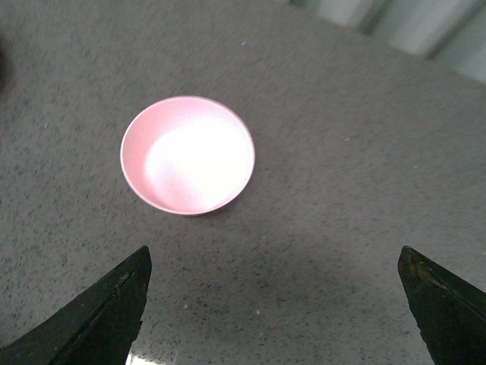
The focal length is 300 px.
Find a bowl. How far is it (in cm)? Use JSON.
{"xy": [188, 154], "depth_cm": 32.5}
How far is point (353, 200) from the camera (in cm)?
34.0
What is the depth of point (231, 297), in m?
0.280
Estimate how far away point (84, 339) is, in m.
0.066
